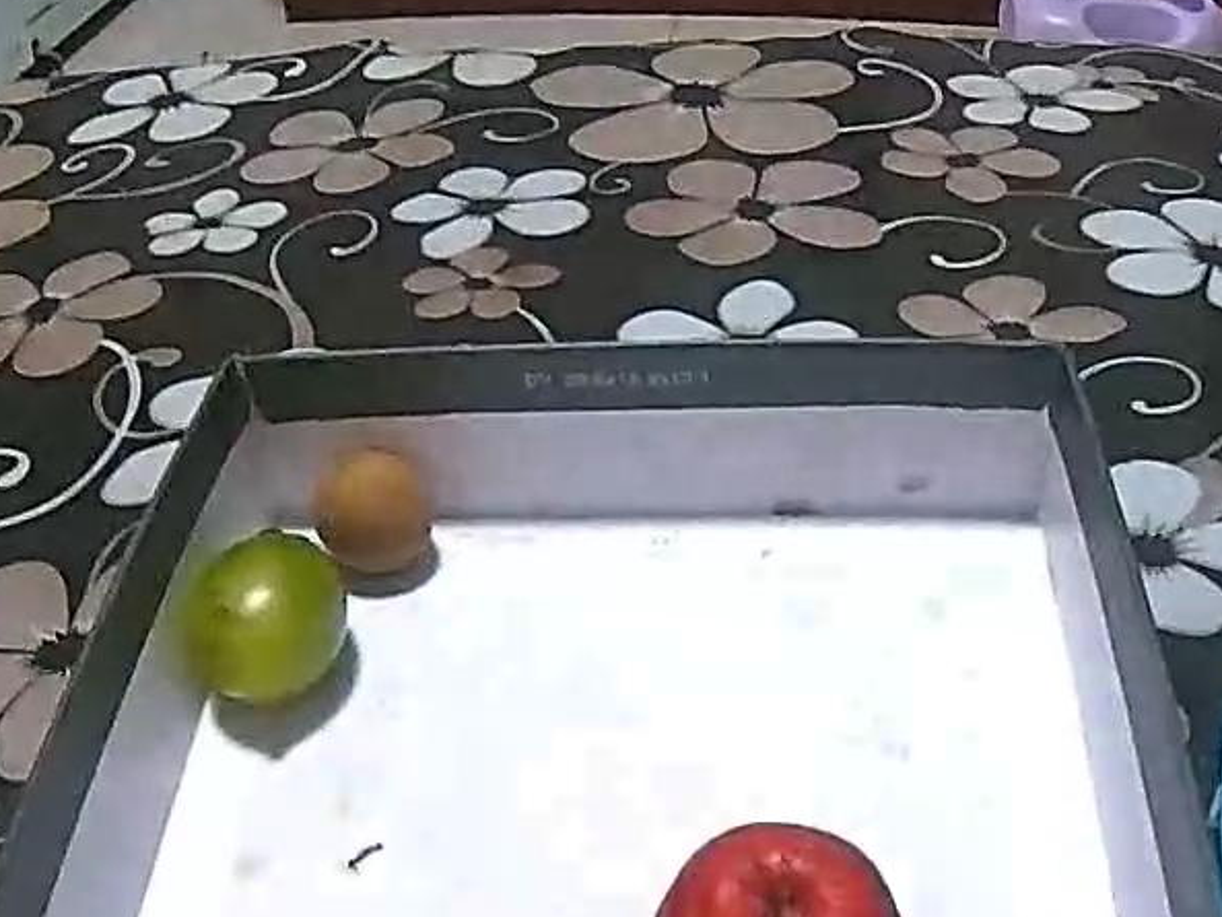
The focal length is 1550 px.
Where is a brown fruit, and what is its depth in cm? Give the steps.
Position in the image: (376, 510)
Opposite edges: (354, 447), (386, 575)
Span in pixels = sqrt((386 - 354)**2 + (575 - 447)**2) = 132 px
Actual span ~ 2.7 cm
Distance from the camera = focal length * actual span / span in pixels = 1550 * 2.7 / 132 = 31.7 cm
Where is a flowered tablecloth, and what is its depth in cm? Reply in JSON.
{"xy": [578, 211], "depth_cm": 43.8}
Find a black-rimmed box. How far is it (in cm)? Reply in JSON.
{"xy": [578, 788], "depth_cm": 27.2}
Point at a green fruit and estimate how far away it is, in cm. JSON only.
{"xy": [262, 617], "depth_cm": 26.9}
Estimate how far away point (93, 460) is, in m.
0.350
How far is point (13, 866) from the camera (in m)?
0.210
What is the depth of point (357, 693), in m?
0.288
